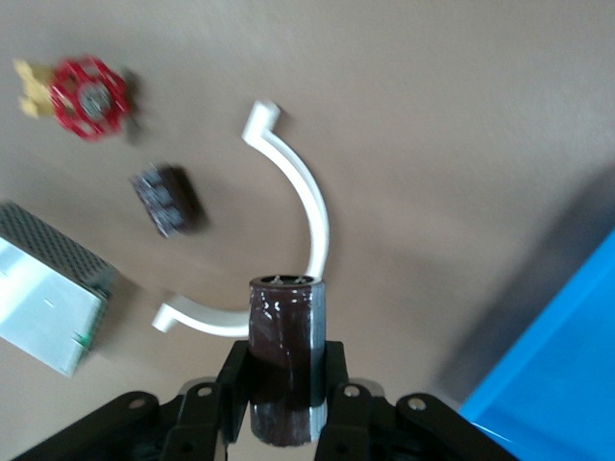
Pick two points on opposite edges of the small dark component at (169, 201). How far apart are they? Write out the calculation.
Actual size ~ 3.8 cm
Opposite edges: (147, 213), (193, 189)
Apparent size = sqrt((193 - 147)**2 + (213 - 189)**2) = 52 px
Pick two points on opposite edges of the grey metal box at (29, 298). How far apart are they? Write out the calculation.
Actual size ~ 10.2 cm
Opposite edges: (4, 338), (69, 238)
Apparent size = sqrt((69 - 4)**2 + (338 - 238)**2) = 119 px
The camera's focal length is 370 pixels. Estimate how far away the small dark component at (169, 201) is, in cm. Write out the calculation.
Depth = focal length * actual size / apparent size = 370 * 3.8 / 52 = 27.0 cm
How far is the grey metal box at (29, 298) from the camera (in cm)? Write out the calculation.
Depth = focal length * actual size / apparent size = 370 * 10.2 / 119 = 31.7 cm
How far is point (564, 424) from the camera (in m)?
0.292
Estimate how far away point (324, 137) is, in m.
0.252
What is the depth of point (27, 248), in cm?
28.7
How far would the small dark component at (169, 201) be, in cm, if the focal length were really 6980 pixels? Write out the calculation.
Depth = focal length * actual size / apparent size = 6980 * 3.8 / 52 = 510.1 cm
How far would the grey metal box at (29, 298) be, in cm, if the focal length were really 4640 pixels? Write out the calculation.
Depth = focal length * actual size / apparent size = 4640 * 10.2 / 119 = 397.7 cm
